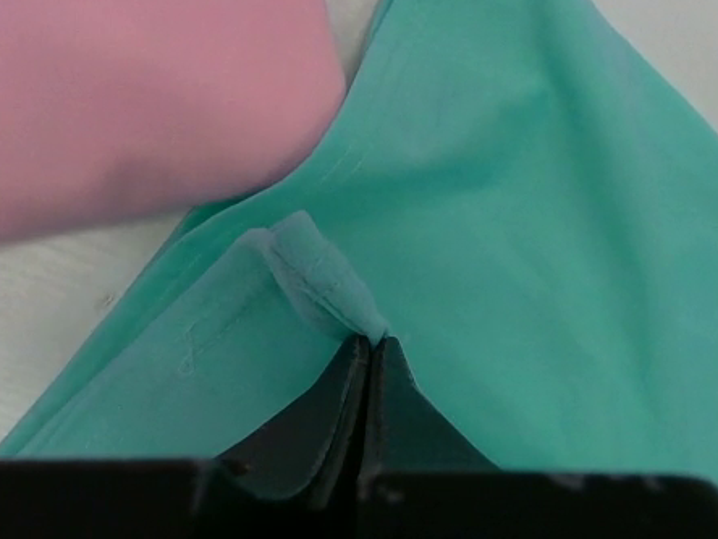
For this image, is the camera closer to point (173, 287) or not, when compared with point (612, 240)? Answer: yes
What's the depth to point (269, 473)? Roughly is fine. Answer: The depth is 7 cm.
Estimate the real-world distance between point (537, 209) and point (269, 473). Roughly is fine. Answer: I'd say 18 cm.
how far away is point (710, 335) from the camera in this shot
Roughly is fine. Answer: 26 cm or so.
Length of the straight line joining point (612, 240) and point (545, 415)? Roughly is fine. Answer: They're about 7 cm apart.
Along the viewing direction, how far away is point (359, 83)? Roughly is fine. Answer: That's 20 cm.
Please report the distance between the lens and point (537, 209). Roughly is fine. Answer: Point (537, 209) sits about 23 cm away.
the depth at point (545, 415)? Roughly is fine. Answer: About 24 cm from the camera.
